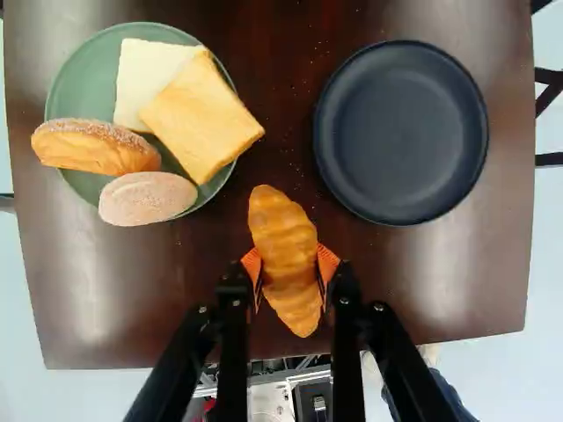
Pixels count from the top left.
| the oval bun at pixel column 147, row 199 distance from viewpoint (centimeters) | 23.9 |
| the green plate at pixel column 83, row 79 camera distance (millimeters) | 268 |
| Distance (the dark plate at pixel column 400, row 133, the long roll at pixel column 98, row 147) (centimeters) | 39.0 |
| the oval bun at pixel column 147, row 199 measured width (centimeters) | 6.2 |
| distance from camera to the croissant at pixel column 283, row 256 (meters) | 0.159 |
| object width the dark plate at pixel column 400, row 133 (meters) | 0.258 |
